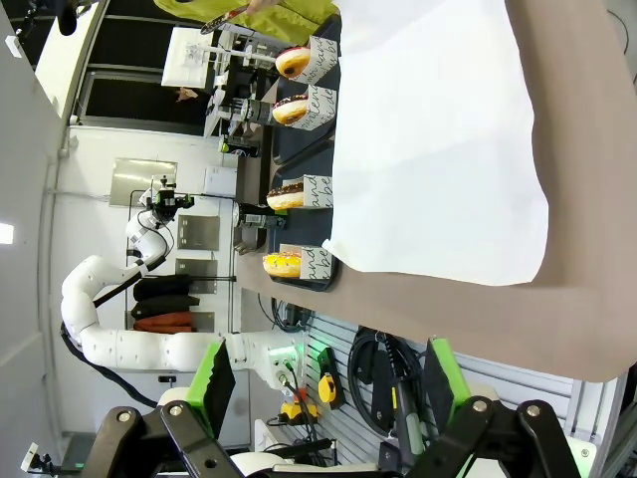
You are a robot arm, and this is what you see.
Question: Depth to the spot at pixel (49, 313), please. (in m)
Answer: 3.42m

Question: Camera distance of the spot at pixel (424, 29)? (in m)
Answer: 0.37m

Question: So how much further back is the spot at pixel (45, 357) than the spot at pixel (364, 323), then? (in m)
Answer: 2.65m

